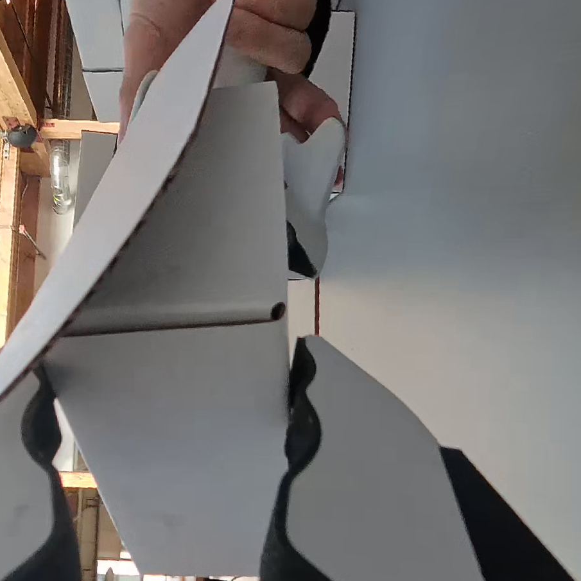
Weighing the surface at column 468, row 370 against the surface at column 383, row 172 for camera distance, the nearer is the surface at column 468, row 370.
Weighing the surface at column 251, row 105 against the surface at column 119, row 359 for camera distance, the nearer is the surface at column 119, row 359.
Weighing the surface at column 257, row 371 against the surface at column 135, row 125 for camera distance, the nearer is the surface at column 257, row 371.
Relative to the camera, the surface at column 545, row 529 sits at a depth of 22 cm.
